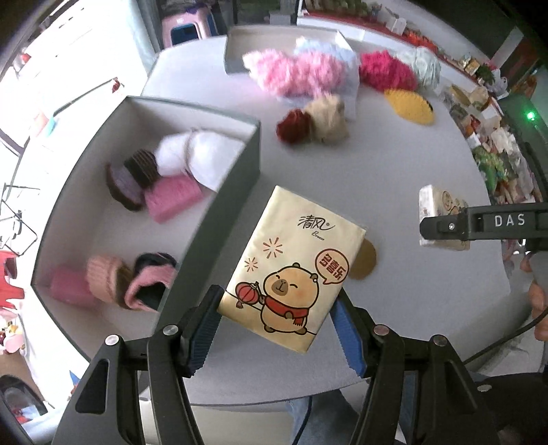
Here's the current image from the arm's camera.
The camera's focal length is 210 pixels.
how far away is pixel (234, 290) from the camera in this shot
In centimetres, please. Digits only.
9.8
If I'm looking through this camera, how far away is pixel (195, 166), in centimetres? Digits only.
18.7
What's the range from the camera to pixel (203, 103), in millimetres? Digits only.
289
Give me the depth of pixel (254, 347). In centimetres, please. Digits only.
21.3
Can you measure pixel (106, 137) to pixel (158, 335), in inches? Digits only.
10.3
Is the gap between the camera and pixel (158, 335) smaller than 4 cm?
no
